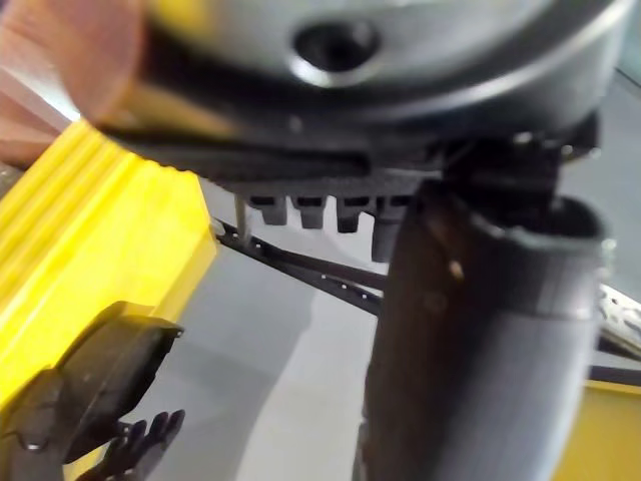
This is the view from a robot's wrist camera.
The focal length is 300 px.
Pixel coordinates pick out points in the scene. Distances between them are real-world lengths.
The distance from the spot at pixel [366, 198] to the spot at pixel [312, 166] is 3 centimeters.
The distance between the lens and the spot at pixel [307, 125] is 5 centimeters.
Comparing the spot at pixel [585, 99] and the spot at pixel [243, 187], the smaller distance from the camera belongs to the spot at pixel [585, 99].
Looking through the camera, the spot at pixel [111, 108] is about 5 centimeters away.
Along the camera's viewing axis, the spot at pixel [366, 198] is 9 centimeters out.
